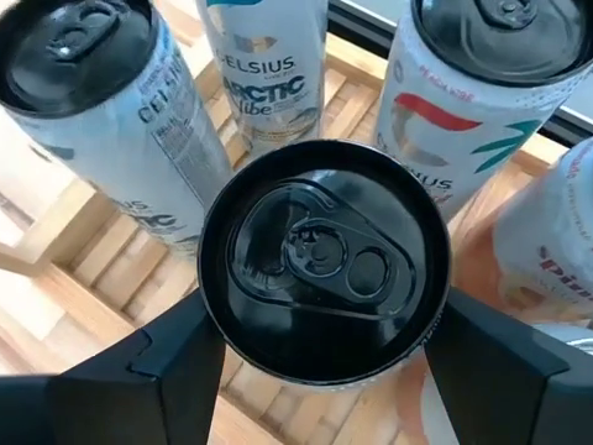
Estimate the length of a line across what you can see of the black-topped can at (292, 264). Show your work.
Actual span ≈ 5.5 cm
Endpoints: (199, 264), (449, 264)
Span in the image = 449 − 199 = 250 px
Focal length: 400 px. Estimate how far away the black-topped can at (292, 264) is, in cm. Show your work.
Distance = focal length × actual span / span in the image = 400 × 5.5 / 250 = 8.8 cm
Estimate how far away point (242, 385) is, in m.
0.231
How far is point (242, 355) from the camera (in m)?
0.085
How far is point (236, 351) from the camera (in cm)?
8.5
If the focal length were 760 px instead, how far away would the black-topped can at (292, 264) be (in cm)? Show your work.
Distance = focal length × actual span / span in the image = 760 × 5.5 / 250 = 16.7 cm
